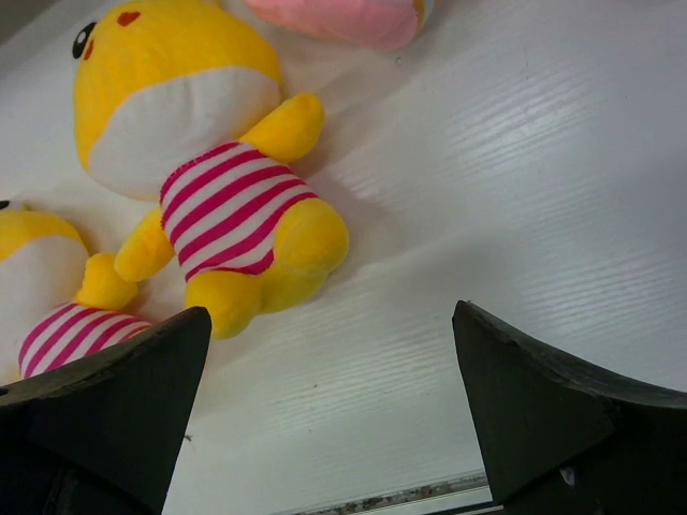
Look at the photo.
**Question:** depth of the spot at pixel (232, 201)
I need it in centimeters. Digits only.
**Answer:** 20.2

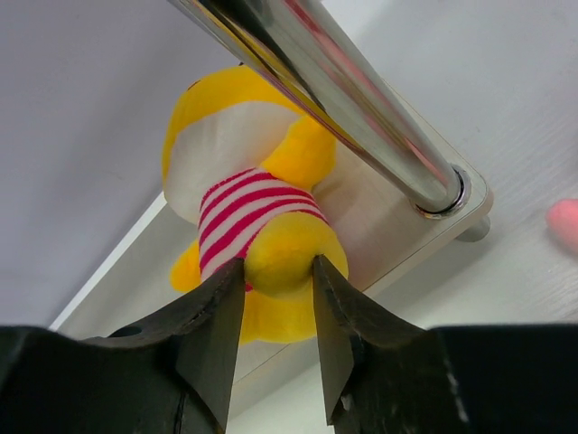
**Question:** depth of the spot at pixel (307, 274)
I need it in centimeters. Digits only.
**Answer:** 14.7

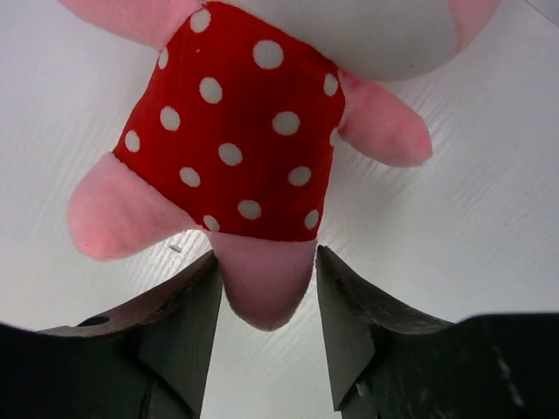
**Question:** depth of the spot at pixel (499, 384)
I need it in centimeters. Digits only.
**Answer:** 3.1

